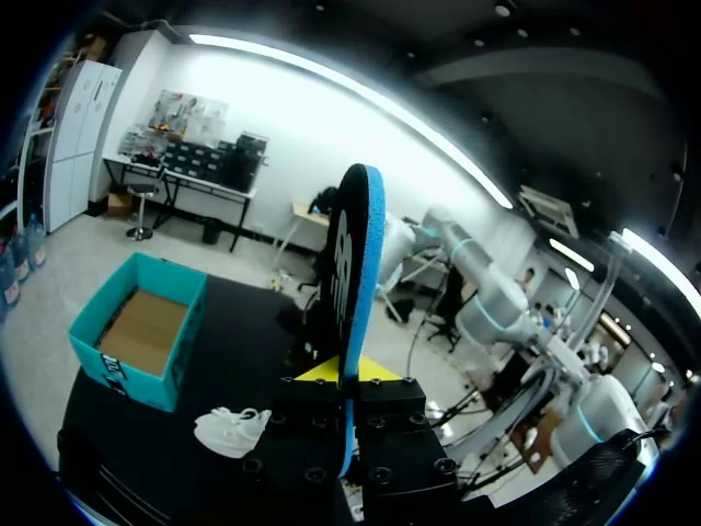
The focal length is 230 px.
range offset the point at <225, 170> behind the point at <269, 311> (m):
1.30
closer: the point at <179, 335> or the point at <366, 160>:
point at <179, 335>
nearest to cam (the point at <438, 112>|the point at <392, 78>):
point at <392, 78>
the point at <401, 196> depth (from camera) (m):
3.45
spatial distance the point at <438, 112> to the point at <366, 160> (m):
1.33
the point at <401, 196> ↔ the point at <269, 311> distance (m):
3.10
